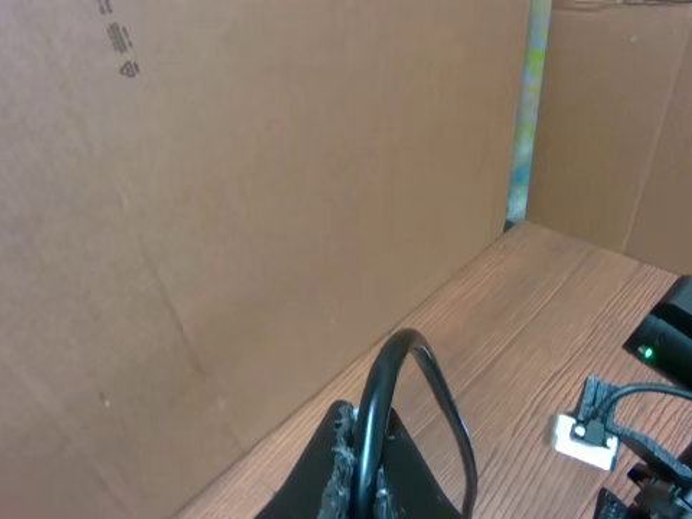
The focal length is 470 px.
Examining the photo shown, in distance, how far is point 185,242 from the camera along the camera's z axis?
488mm

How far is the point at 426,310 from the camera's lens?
0.848 meters

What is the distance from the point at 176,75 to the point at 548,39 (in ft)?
2.187

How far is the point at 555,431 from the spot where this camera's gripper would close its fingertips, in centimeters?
25.5

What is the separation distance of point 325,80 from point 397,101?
0.420 feet

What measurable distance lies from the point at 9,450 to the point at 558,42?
0.937 meters

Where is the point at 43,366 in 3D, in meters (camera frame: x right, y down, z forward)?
(-0.275, 0.098, 0.438)

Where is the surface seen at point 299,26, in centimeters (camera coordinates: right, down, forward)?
(-4.7, -23.6, 47.7)

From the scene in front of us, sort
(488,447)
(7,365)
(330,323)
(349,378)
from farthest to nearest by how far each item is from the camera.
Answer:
(349,378) > (330,323) > (488,447) > (7,365)

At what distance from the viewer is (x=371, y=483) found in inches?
2.81

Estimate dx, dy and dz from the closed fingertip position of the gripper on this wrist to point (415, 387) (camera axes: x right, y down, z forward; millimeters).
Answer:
(105, 163, 625)

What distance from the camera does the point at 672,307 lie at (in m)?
0.299

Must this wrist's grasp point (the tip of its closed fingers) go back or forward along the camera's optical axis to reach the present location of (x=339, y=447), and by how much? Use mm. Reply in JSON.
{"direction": "back", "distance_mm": 23}

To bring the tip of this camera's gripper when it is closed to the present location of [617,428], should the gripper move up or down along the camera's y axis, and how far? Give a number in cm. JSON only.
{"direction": "down", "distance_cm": 7.4}

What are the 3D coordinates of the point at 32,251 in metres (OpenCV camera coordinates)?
(-0.258, -0.007, 0.396)

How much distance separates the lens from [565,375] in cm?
69.5

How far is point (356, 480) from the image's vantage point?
0.235 ft

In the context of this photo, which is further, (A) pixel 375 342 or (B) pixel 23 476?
(A) pixel 375 342

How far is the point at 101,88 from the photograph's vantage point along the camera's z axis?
38.5 centimetres

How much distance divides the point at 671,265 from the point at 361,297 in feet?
1.918

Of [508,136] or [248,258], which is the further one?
[508,136]

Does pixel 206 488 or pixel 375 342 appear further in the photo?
pixel 375 342

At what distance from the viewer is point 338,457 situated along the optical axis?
0.228 feet

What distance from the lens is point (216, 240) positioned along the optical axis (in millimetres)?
513

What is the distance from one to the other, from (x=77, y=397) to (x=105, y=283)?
12.2 centimetres

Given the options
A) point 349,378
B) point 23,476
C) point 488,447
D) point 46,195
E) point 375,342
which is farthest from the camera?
point 375,342

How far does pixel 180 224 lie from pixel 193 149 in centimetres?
7.6
